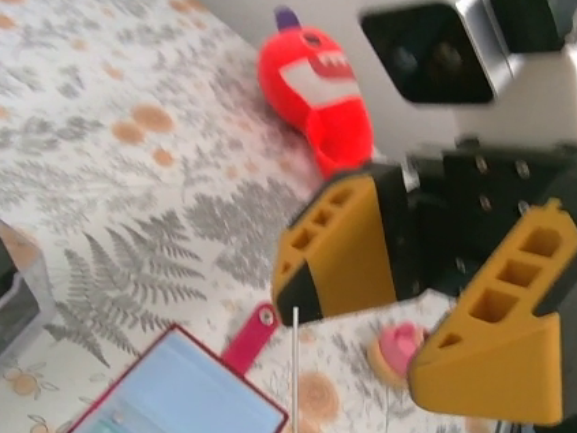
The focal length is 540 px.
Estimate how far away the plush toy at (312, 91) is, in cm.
58.4
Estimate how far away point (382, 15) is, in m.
0.174
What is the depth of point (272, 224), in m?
0.499
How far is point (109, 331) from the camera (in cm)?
35.3
